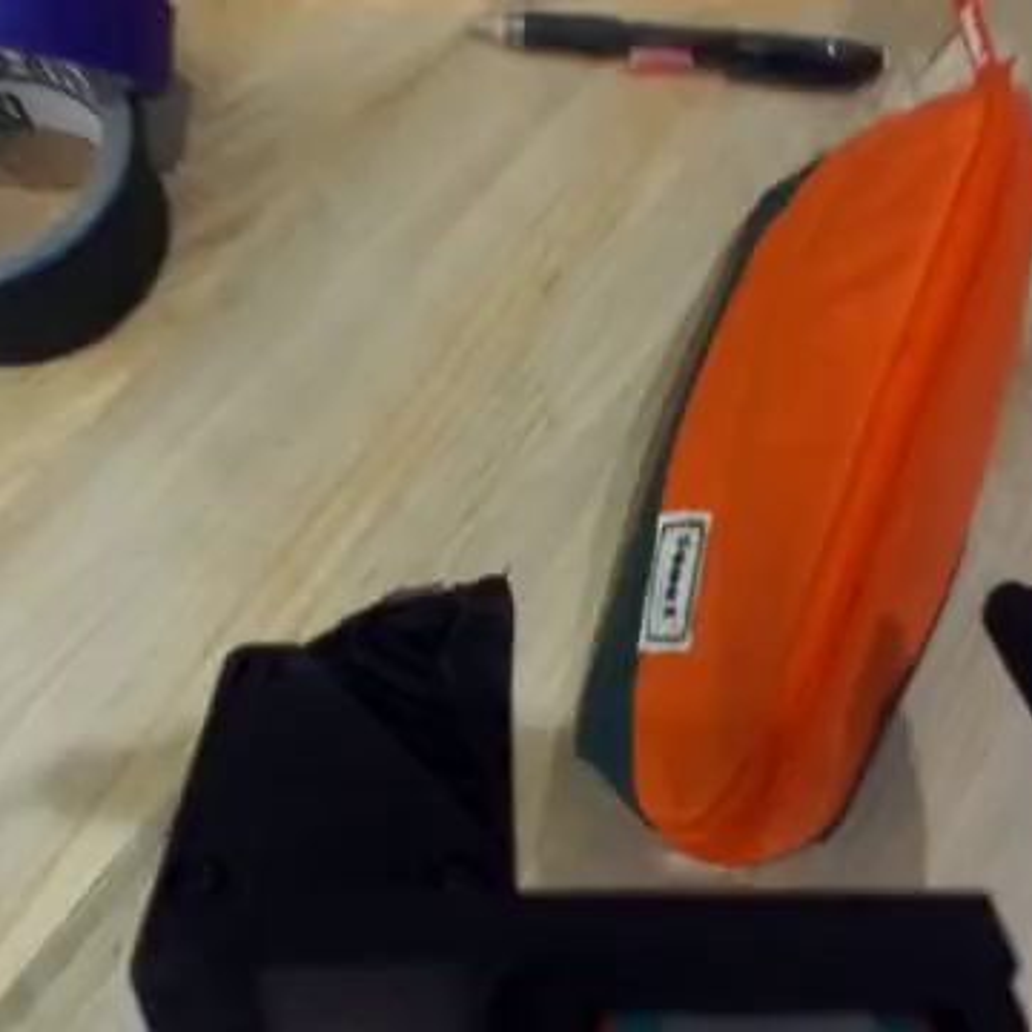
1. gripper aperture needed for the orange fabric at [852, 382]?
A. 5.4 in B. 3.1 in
B
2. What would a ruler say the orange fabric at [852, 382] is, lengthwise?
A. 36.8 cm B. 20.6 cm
B
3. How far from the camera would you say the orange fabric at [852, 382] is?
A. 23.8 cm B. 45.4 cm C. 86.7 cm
A
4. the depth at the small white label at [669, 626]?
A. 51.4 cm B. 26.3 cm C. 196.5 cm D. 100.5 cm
B
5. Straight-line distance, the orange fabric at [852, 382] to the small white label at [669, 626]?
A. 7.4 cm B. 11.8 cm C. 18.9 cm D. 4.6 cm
A
